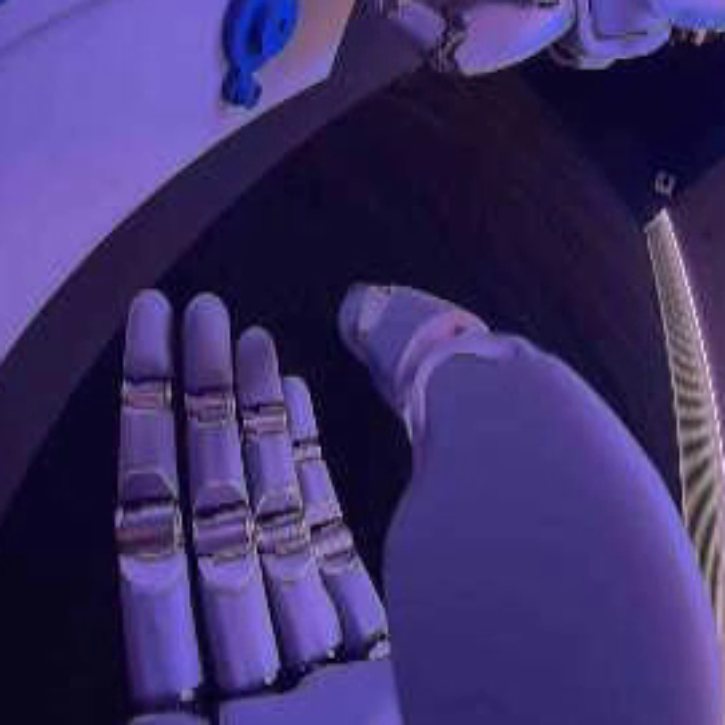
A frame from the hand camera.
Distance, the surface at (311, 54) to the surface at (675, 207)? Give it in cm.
319.3cm or so.

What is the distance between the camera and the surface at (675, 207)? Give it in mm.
It's roughly 2116mm from the lens.

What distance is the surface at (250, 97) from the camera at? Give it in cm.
The surface at (250, 97) sits about 21.5cm away.

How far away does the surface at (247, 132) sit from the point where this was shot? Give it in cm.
It's roughly 29.5cm from the lens.

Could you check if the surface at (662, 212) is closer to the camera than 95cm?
no

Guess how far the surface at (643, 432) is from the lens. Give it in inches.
The depth is 50.9in.

